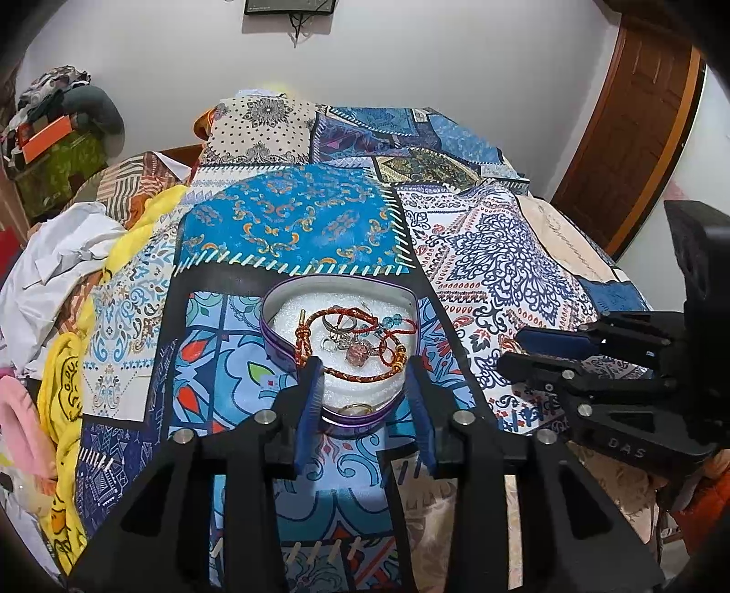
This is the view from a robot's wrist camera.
Q: From the camera's point of view, is the purple tin located at (x=273, y=341) more than 9 cm away?
A: yes
Q: please estimate depth for the point at (x=293, y=370)
A: 15.5 cm
Q: Can you tell me whether the point at (x=317, y=195) or the point at (x=375, y=499) is closer to the camera?
A: the point at (x=375, y=499)
Q: Say which is nearer to the lens: the point at (x=427, y=519) or the point at (x=455, y=105).
A: the point at (x=427, y=519)
